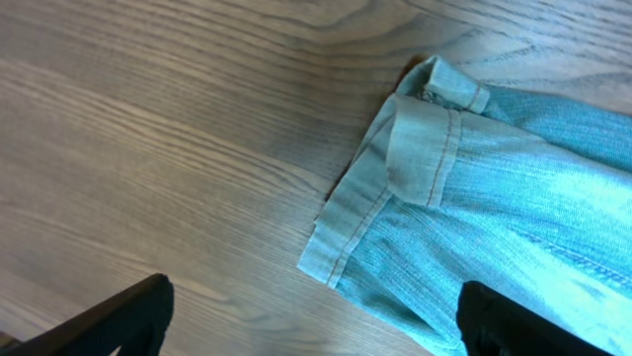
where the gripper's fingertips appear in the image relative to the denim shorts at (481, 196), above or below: Below
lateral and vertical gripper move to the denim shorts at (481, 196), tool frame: Right 0.10 m / down 0.03 m
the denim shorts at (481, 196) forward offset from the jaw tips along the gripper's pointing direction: 0.11 m
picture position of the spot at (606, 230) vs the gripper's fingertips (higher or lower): Higher
